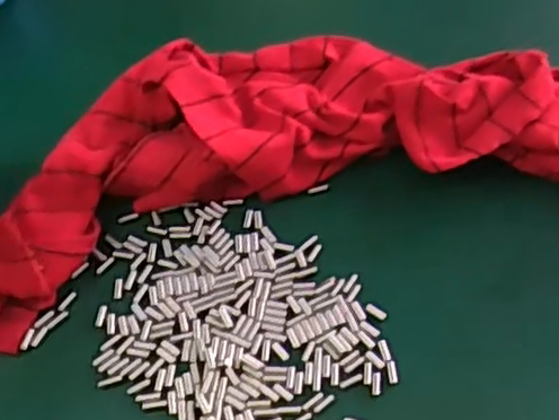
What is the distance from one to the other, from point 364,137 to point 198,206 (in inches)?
4.58

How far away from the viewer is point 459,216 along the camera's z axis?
0.475 meters

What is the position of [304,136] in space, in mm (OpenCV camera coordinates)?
(16, -47, 484)

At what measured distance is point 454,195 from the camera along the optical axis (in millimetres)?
485

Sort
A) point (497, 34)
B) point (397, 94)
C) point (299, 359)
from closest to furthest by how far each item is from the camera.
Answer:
point (299, 359) < point (397, 94) < point (497, 34)

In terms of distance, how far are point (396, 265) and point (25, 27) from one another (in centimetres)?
36.0

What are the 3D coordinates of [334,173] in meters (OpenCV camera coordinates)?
(0.036, -0.024, 0.499)

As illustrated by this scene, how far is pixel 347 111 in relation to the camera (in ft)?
1.609

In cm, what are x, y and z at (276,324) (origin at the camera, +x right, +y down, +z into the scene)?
(-0.1, 6.7, 45.1)

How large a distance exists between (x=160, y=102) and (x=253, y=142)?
7.5cm

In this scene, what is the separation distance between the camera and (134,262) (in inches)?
19.08

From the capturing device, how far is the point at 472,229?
46.7cm

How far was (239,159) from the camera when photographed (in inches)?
18.58

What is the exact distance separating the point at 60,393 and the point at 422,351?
0.675 ft

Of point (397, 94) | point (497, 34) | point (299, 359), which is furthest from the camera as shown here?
point (497, 34)

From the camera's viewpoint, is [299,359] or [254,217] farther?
[254,217]

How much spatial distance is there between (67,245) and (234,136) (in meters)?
0.121

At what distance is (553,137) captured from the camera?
0.468 metres

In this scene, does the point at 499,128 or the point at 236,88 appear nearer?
the point at 499,128

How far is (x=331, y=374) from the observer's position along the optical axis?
0.432m

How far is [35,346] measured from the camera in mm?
459

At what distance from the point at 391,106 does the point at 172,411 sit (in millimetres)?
231

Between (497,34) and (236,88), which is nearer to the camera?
(236,88)
